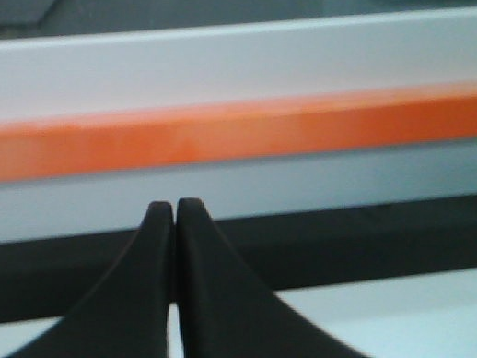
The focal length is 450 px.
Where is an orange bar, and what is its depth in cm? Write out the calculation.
Location: (371, 118)
Endpoints: (181, 107), (186, 162)
Apparent span = √((186 − 181)² + (162 − 107)²) = 55 px
Real span ≈ 2.8 cm
Depth = focal length × real span / apparent span = 450 × 2.8 / 55 = 22.9 cm
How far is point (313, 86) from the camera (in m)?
0.238
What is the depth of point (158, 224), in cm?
10.0
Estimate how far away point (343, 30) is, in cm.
22.9
